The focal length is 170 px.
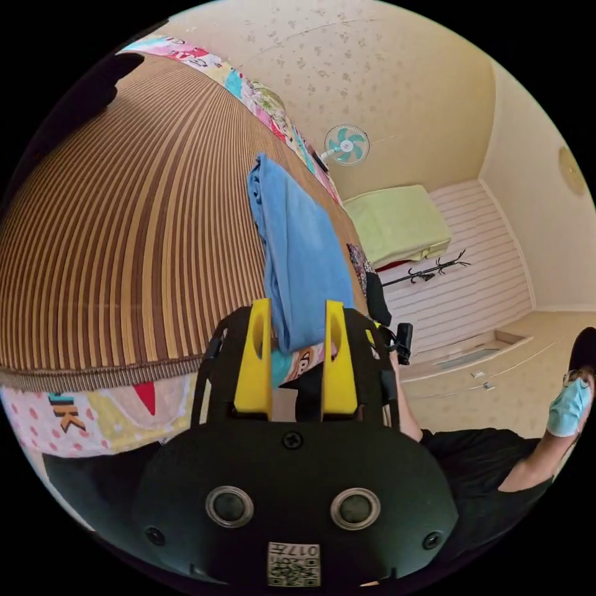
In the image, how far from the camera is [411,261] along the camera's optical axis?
1.92 meters

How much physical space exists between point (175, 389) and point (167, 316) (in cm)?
6.0

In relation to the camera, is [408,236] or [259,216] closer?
[259,216]

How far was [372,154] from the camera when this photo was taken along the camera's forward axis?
1277 millimetres

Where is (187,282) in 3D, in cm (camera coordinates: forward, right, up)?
(14.4, -10.7, 2.0)

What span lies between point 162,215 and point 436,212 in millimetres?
2440

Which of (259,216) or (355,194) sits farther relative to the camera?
(355,194)

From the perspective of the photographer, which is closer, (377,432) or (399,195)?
(377,432)

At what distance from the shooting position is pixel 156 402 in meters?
0.10

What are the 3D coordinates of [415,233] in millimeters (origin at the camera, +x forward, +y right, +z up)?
(1647, 1289, 794)

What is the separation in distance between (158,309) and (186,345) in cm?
3.8

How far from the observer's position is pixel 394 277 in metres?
2.07

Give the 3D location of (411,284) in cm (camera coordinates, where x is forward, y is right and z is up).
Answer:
(198.4, 140.3, 24.1)

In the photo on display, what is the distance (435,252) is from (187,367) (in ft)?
8.09

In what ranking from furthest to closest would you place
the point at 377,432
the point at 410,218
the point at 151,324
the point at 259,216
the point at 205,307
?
the point at 410,218 → the point at 259,216 → the point at 205,307 → the point at 151,324 → the point at 377,432

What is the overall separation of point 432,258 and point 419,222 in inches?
19.56

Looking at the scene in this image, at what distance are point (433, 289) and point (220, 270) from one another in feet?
7.97

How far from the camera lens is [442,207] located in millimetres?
1737

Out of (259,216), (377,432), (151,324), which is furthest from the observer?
(259,216)

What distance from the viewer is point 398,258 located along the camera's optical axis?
73.33 inches

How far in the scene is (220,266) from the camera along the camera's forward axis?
0.18 metres

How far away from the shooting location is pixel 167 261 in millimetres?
130

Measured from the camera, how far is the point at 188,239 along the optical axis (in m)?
0.15
